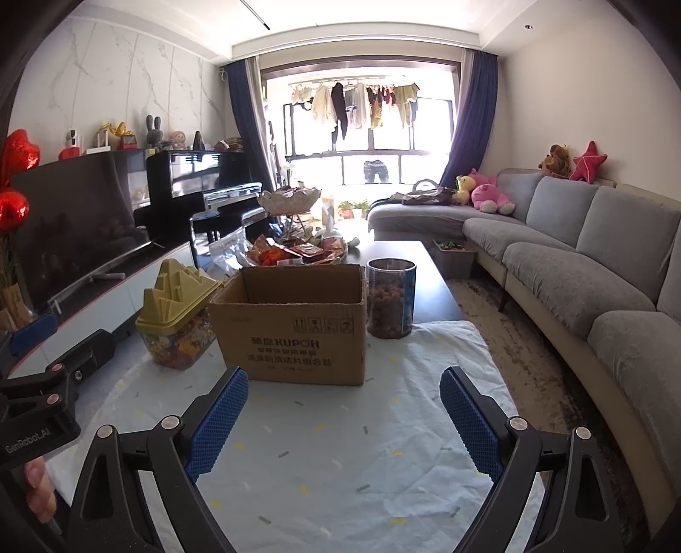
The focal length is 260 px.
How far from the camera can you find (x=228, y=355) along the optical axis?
392 millimetres

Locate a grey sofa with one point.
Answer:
[574, 263]

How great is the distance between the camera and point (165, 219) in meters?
1.569

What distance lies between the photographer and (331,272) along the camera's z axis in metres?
0.469

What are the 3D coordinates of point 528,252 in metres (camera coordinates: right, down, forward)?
(0.851, -0.189, 0.983)

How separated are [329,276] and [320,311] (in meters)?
0.145

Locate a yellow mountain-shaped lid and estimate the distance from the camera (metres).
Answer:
(178, 314), 0.416 metres

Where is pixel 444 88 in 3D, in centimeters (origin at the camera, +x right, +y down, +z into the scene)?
(130.0, -265.2, 245.0)

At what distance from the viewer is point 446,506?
203 mm

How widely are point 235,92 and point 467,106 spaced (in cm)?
255.3

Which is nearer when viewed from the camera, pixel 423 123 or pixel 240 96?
pixel 240 96

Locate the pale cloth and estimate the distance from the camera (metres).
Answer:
(340, 446), 0.299 metres

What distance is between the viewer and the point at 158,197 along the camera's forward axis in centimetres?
149.7

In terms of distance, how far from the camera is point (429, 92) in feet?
8.416

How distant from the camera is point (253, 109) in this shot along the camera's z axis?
2.227 metres

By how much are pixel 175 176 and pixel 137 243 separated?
1.885ft

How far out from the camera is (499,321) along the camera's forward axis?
48.46 inches

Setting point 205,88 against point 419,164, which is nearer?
point 205,88

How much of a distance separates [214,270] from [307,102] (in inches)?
141.16

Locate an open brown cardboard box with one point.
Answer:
(293, 323)

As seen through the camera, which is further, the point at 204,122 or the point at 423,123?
the point at 423,123
